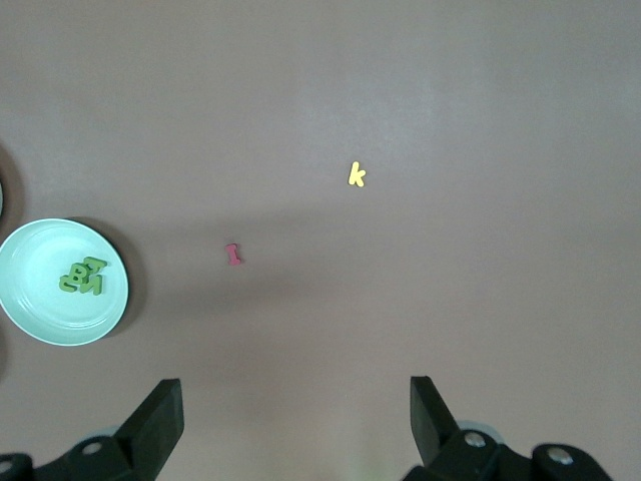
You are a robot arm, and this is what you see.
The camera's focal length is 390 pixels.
Which is nearer to us in this shot, pixel (495, 406) or pixel (313, 34)? Answer in JSON. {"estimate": "pixel (313, 34)"}
Tell me the distance between the camera and pixel (540, 172). [centimeters] Answer in JSON. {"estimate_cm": 57.6}
Compute the depth of pixel (307, 126) in camera coordinates. [centimeters] Answer in JSON. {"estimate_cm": 56.2}
